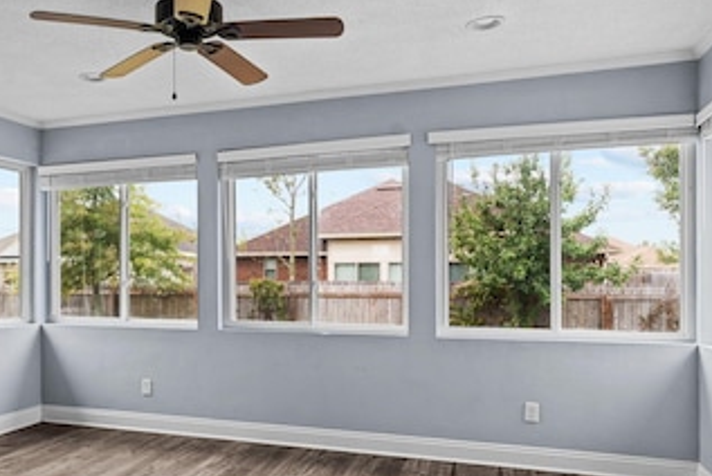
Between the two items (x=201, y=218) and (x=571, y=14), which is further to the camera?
(x=201, y=218)

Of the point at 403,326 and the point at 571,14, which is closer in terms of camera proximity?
the point at 571,14

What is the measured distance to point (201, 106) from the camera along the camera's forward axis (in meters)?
5.19

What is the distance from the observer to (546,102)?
470 centimetres

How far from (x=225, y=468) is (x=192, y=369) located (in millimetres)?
1037

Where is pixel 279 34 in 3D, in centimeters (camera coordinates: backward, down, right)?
(-288, -82, -32)

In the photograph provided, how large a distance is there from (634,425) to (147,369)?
3.33 meters

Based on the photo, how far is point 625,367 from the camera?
4.52 m

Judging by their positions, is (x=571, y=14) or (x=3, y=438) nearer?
(x=571, y=14)

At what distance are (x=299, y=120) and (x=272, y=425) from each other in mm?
2211

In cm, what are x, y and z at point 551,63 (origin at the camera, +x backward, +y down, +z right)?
(-459, -105, 114)

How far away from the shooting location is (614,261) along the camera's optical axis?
15.3 feet

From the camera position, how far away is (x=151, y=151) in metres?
5.35

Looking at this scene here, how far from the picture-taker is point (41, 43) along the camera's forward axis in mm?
3712

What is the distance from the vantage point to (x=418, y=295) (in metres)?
4.82

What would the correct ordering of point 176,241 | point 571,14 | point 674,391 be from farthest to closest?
point 176,241
point 674,391
point 571,14

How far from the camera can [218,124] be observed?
5.24m

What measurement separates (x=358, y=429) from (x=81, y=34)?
3.09m

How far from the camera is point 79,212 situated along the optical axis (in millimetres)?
5593

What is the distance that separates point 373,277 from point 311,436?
1.21 m

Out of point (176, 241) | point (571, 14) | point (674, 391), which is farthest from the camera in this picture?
point (176, 241)

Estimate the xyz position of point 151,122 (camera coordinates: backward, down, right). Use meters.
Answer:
(-5.37, -0.91, -1.62)

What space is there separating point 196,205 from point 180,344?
1.08m
